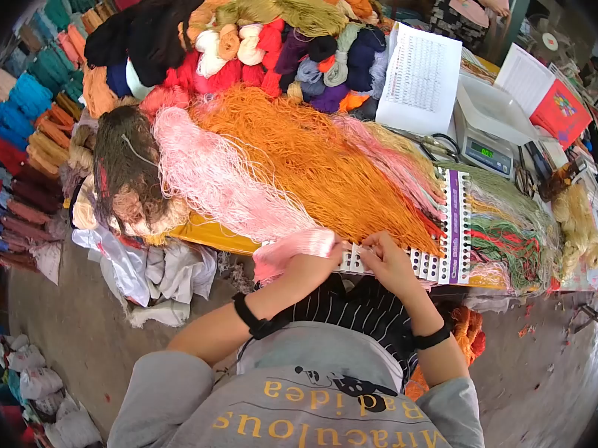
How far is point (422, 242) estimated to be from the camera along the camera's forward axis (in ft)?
1.312

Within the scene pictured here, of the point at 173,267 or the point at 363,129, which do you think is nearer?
the point at 363,129

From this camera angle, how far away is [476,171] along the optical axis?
0.444 metres

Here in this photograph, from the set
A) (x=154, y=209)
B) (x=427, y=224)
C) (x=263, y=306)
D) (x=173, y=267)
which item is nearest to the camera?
(x=263, y=306)

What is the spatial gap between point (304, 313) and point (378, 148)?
39.1 centimetres

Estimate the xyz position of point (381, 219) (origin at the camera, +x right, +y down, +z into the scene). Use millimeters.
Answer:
(156, -8, 419)

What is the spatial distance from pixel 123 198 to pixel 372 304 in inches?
24.59

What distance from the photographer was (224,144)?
1.544ft

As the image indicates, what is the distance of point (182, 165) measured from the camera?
46.9 cm

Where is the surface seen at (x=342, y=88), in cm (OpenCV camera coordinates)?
(10.0, -31.7, 46.3)

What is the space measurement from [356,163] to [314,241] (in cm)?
19.9

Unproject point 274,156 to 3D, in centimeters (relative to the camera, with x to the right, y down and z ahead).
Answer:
(-5.2, -14.6, 47.9)

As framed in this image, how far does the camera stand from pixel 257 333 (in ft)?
1.128

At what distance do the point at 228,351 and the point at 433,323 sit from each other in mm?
328

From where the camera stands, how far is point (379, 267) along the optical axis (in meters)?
0.358

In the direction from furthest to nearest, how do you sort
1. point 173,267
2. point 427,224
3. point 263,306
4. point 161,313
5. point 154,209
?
point 161,313 → point 173,267 → point 154,209 → point 427,224 → point 263,306

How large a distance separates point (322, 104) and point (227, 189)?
0.294m

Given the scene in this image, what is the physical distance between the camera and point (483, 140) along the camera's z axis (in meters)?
0.457

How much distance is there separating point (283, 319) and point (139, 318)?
0.981 metres

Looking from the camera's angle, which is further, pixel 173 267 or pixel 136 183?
pixel 173 267

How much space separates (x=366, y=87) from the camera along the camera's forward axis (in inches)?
17.27

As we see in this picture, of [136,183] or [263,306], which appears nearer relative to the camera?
[263,306]

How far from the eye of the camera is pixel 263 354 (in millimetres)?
374
